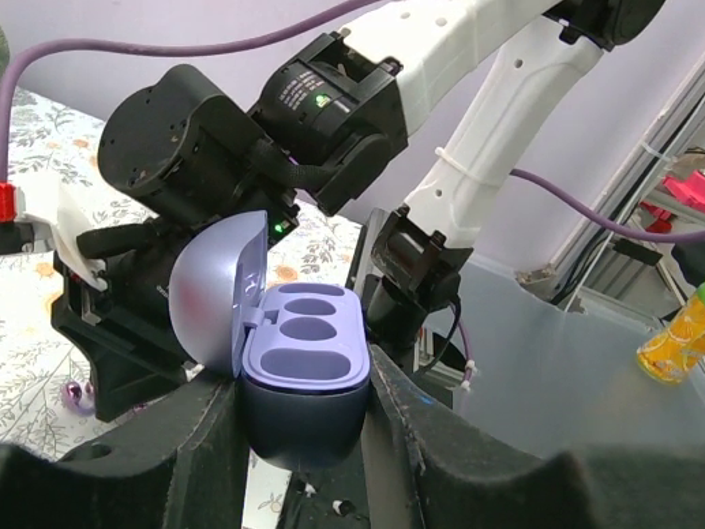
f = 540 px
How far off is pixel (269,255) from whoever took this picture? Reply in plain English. By my estimate, pixel (269,255) is 0.645 metres from the camera.
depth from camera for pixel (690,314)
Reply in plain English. The distance from the camera to pixel (690,314) is 0.708 metres.
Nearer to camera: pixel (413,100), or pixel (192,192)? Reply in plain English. Of pixel (413,100) and pixel (192,192), the one in front from the camera's view is pixel (192,192).
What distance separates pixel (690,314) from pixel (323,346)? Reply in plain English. From pixel (690,314) to pixel (323,346) it is 0.738 metres.
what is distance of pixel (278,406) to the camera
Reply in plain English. Pixel (278,406) has a depth from the camera of 0.102 metres.
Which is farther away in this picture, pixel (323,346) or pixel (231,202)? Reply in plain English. Of the pair pixel (323,346) and pixel (231,202), the one farther out is pixel (231,202).
